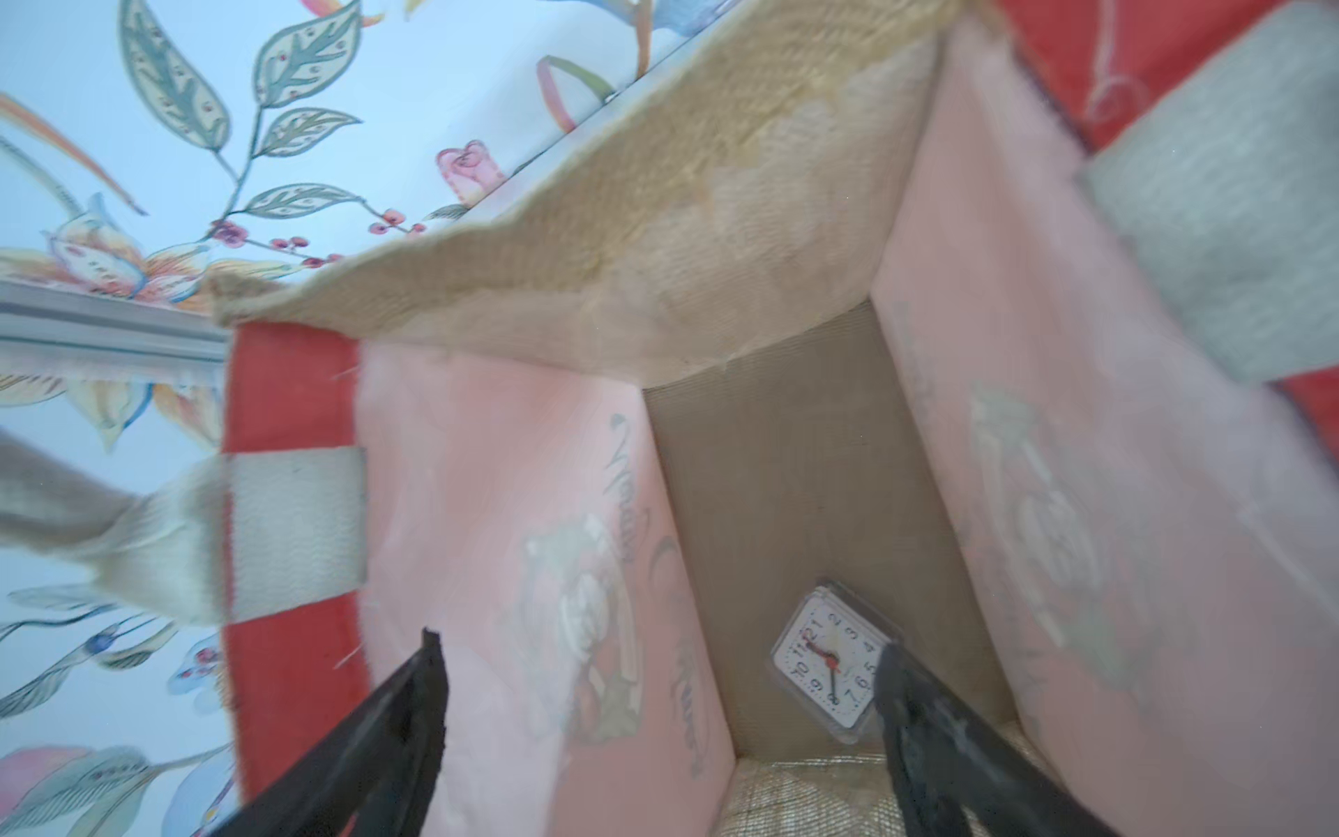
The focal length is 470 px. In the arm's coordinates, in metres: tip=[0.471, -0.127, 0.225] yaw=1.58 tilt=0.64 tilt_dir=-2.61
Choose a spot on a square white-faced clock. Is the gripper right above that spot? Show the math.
Square white-faced clock: pixel (830, 646)
Spot straight below the gripper: (784, 519)
Gap right in the image: about 0.025 m
Gap up in the image: about -0.063 m
Image right, in the arm's axes = (cos(yaw), sin(yaw)) = (cos(1.58), sin(1.58)) = (-0.009, 1.000)
Image up, in the arm's axes = (-sin(yaw), cos(yaw)) = (-1.000, -0.009)
Move = gap right * image right + gap up * image up = 0.025 * (-0.009, 1.000) + (-0.063) * (-1.000, -0.009) = (0.063, 0.026) m
Target = tip + move = (0.471, -0.127) + (0.063, 0.026) = (0.534, -0.101) m
Length of the move = sqrt(0.063^2 + 0.026^2) = 0.068 m
Lined up (within 0.02 m)? 0.068 >= 0.02, so no
